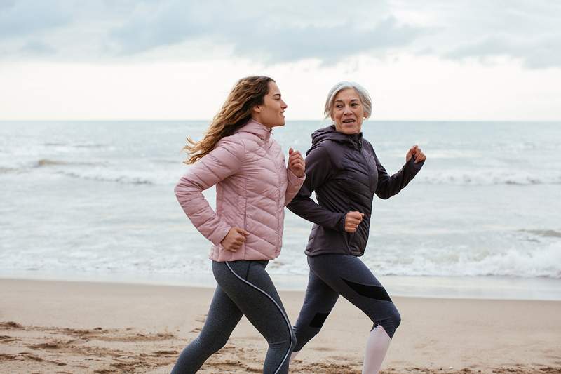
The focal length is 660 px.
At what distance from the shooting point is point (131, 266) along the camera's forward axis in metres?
9.29

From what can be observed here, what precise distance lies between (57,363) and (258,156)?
2618 mm

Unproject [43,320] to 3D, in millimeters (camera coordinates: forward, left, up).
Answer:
(6215, 2236, -1255)

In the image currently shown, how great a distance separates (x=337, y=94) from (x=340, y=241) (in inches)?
32.5

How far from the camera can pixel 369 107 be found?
372cm

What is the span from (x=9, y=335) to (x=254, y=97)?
3592 millimetres

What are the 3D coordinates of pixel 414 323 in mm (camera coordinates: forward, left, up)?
(6348, -1285, -1309)

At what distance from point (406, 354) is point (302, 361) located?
918 mm

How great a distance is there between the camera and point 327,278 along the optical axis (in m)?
3.46

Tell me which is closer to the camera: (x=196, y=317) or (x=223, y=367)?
(x=223, y=367)

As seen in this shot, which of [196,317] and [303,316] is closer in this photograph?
[303,316]

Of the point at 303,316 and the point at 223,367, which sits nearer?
the point at 303,316

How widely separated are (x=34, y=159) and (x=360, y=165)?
31424mm

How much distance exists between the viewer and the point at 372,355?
11.2 ft

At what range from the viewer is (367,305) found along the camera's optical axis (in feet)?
11.2

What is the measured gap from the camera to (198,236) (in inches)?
459

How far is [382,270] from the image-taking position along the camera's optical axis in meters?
9.17

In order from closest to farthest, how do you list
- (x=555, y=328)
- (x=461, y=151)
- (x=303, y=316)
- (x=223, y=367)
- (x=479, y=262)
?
1. (x=303, y=316)
2. (x=223, y=367)
3. (x=555, y=328)
4. (x=479, y=262)
5. (x=461, y=151)

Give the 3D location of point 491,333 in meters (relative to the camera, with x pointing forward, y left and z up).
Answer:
(6.07, -1.94, -1.35)

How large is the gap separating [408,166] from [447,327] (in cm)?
285

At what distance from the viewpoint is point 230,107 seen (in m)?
3.13

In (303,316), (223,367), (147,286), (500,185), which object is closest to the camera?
(303,316)

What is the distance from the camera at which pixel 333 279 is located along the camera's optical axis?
343 centimetres
